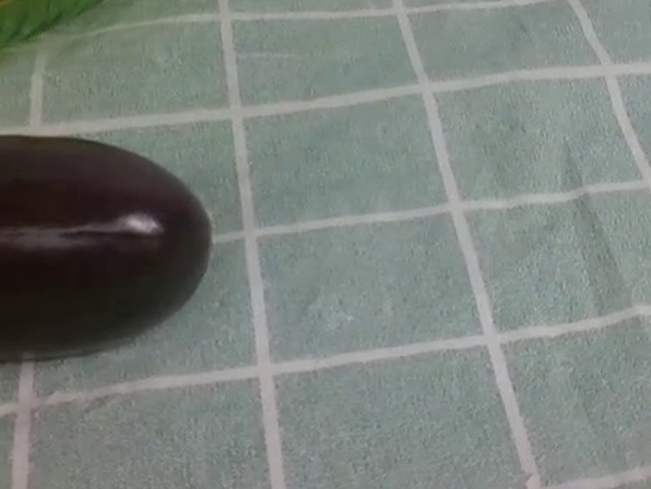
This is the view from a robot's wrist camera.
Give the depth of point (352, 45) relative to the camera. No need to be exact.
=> 360 millimetres
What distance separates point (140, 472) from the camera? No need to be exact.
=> 266 millimetres
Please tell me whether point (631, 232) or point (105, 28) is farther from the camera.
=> point (105, 28)
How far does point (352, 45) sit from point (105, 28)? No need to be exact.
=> 67 millimetres
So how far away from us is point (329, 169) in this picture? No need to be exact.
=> 325 millimetres
